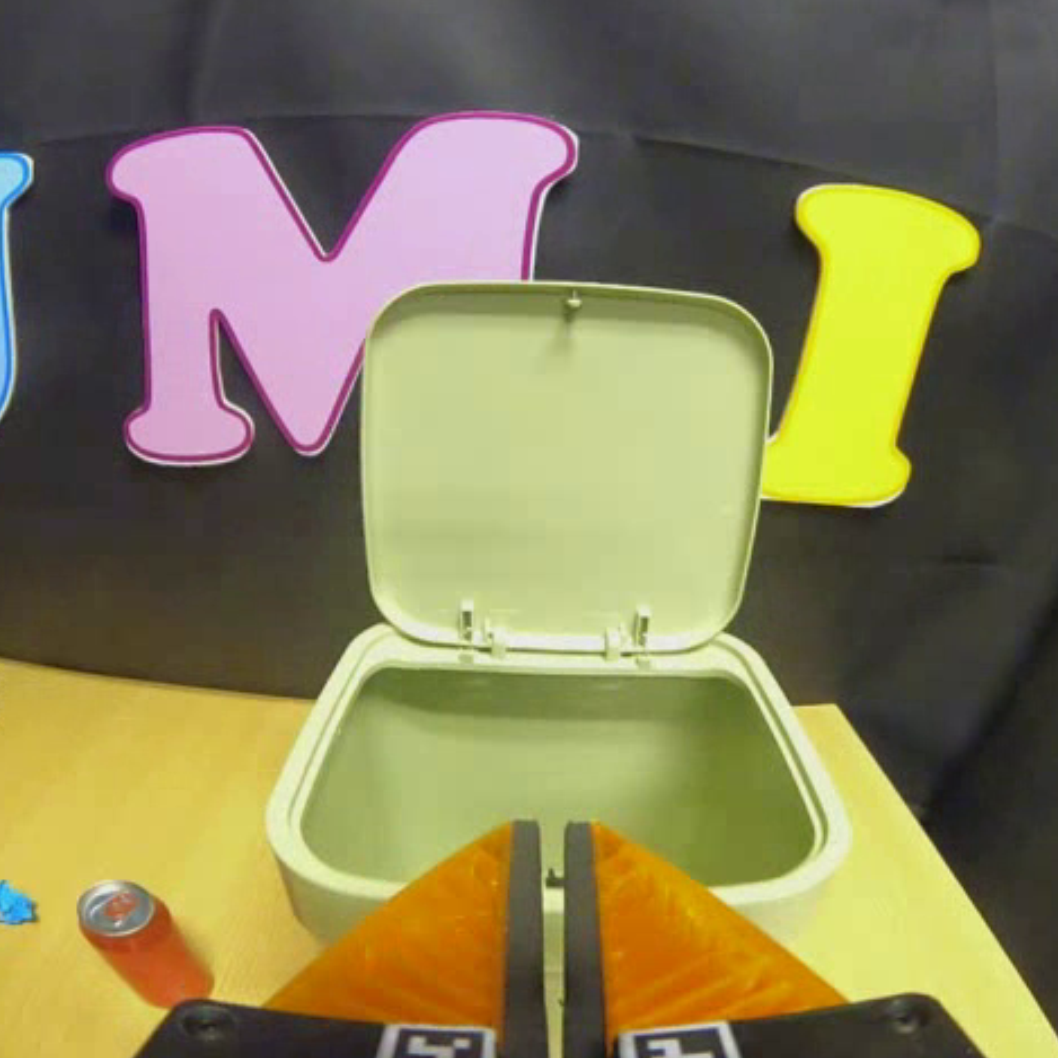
If the can at (120, 914) were pushed sideways toward the image's nearest edge, would it go left or right? Answer: left
If I tell someone standing where the camera is to look right of the lid at (560, 391) to find the can at (120, 914), is that correct advice? Answer: no
